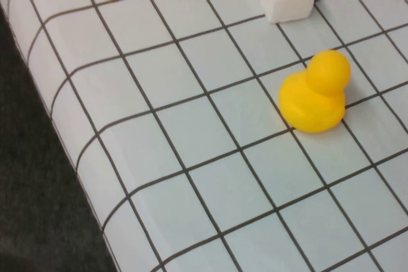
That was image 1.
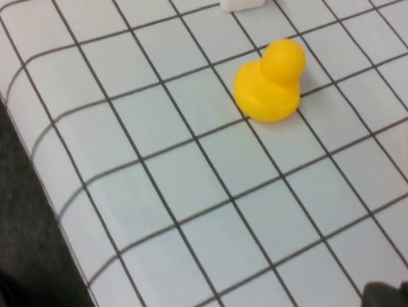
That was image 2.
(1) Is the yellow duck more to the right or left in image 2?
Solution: right
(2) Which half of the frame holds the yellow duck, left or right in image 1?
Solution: right
